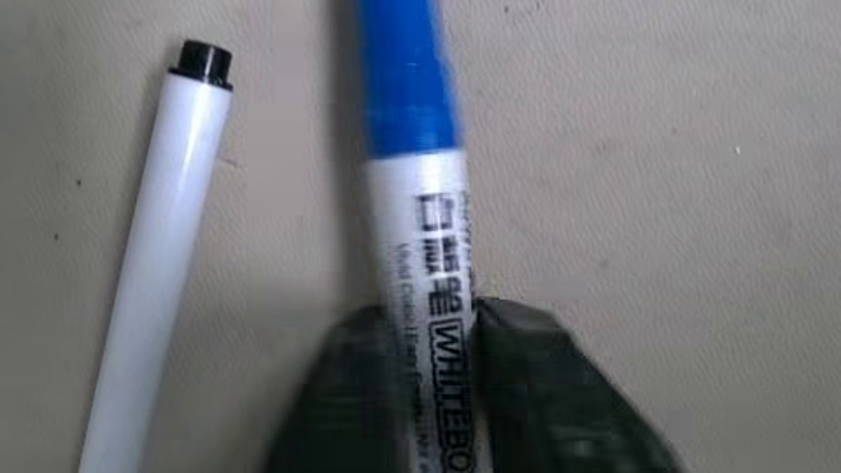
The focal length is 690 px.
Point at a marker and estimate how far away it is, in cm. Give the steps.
Location: (416, 169)
Endpoints: (384, 295), (471, 285)
Apparent size = √((471 - 384)² + (295 - 285)²) = 88 px
Physical size ≈ 1.2 cm
Distance from the camera = focal length · physical size / apparent size = 690 · 1.2 / 88 = 9.4 cm
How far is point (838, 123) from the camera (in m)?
0.11
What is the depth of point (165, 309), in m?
0.10
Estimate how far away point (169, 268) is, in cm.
10.0
